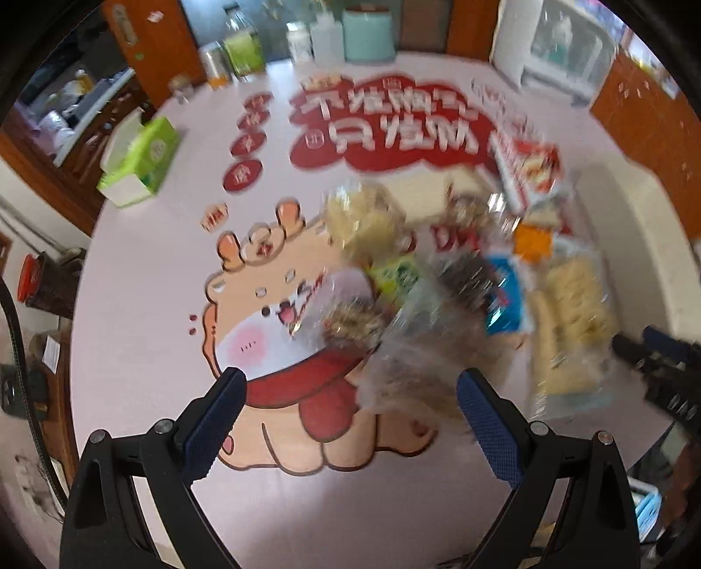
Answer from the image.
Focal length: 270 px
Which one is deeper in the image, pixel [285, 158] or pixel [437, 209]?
Pixel [285, 158] is deeper.
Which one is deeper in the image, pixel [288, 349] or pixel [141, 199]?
Pixel [141, 199] is deeper.
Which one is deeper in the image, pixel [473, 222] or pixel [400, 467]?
Pixel [473, 222] is deeper.
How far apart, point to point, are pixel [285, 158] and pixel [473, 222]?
They're about 23.5cm apart.
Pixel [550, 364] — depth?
Depth: 19.2cm.
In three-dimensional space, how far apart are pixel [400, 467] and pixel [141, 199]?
46.1cm or so.
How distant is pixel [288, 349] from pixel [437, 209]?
Around 19.4cm, point to point.
